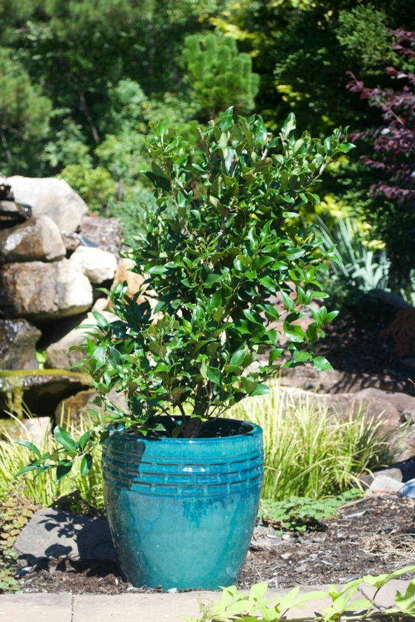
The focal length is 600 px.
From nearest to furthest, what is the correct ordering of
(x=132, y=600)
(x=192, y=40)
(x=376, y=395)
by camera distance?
(x=132, y=600) → (x=376, y=395) → (x=192, y=40)

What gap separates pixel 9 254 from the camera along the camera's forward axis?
7.26 m

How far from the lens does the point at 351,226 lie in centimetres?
927

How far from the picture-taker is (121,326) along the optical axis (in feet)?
9.16

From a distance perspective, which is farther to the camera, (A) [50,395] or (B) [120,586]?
(A) [50,395]

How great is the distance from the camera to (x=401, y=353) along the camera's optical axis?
674 cm

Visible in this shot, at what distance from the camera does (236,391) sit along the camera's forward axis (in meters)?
2.44

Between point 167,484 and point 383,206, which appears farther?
point 383,206

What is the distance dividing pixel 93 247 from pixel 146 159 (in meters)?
5.64

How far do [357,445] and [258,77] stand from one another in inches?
268

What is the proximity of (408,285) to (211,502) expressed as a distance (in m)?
6.02

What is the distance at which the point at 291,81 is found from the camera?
790cm

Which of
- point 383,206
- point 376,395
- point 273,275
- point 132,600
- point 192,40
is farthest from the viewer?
point 192,40

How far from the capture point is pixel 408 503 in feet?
11.0

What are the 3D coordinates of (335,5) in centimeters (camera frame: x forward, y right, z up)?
(758, 162, 387)

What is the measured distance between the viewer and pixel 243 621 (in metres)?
1.62

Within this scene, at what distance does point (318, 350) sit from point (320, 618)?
17.5 ft

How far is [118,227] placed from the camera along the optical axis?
9.53m

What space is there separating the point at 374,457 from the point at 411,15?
202 inches

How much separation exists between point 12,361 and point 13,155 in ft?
32.8

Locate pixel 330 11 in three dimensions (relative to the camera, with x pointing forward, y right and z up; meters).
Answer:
(8.59, 1.77, 4.30)

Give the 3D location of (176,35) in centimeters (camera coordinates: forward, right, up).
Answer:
(1567, -80, 723)
